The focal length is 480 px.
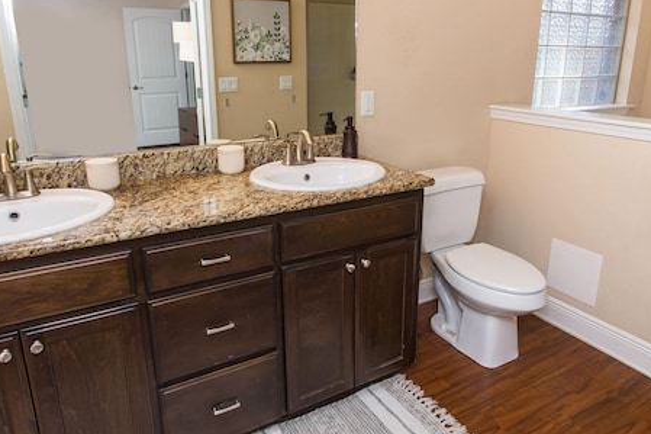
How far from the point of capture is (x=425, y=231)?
2.21 meters

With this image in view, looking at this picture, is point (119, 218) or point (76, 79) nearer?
point (119, 218)

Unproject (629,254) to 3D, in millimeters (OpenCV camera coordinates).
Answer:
(1322, 161, 2028)

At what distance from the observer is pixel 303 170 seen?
193 cm

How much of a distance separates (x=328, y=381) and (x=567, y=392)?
99 centimetres

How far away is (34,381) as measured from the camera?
4.30ft

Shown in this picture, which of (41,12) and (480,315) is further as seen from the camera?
(480,315)

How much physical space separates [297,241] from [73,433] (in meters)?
0.83

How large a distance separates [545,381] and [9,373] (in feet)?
6.31

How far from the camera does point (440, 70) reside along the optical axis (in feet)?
7.44

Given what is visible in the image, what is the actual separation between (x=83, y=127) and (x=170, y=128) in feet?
0.96

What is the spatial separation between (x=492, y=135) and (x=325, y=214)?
4.55ft

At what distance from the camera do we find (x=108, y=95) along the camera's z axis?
1.69m

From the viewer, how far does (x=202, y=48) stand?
1824 millimetres

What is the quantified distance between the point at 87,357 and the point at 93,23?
108cm

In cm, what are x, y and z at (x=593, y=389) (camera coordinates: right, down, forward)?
(111, 71, 197)

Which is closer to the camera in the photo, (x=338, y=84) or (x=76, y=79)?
(x=76, y=79)

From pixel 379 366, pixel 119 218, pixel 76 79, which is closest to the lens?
pixel 119 218

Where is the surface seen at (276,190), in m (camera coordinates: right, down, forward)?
(-0.17, -0.09, 1.62)

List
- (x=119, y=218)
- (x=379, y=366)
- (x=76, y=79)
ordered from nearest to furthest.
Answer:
(x=119, y=218) < (x=76, y=79) < (x=379, y=366)

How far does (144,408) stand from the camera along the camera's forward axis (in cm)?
149

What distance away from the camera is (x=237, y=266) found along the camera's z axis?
1493 millimetres

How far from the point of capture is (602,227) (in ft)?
6.93
